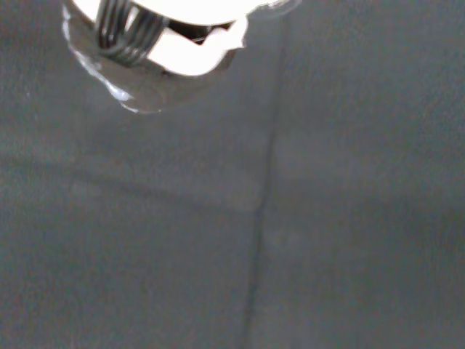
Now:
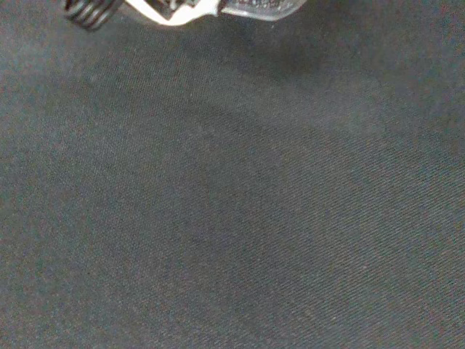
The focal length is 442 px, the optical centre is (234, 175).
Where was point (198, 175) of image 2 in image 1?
[77, 212]
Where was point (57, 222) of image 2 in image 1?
out of view
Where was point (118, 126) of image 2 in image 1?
[29, 181]
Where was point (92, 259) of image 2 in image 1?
[10, 259]
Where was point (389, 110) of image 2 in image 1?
[192, 177]
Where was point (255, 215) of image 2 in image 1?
[109, 235]
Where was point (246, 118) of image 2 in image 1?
[108, 178]
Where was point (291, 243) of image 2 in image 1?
[129, 251]
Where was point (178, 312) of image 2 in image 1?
[60, 289]
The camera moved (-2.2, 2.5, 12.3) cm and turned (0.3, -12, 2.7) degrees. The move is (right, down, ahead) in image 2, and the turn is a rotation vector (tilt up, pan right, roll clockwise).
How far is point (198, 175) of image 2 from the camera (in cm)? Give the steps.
Same point in image 1: (77, 212)
Lens distortion: small
Corrected for the turn = (77, 212) rotated by (-0.3, 12, -2.7) degrees = (177, 217)
Shift in y = 217 - 175 = 42 px
Pixels from centre = 217 - 175 = 42 px
Depth = (focal length × move down - pixels from centre × move ahead) / shift = (442 × 2.5 - 42 × 12.3) / 42 = (1105 - 516.6) / 42 = 588.4 / 42 = 14.0 cm
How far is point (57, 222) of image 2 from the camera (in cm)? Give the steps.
Same point in image 1: out of view, so can't triangulate
Depth by eye ≈ 13.9 cm
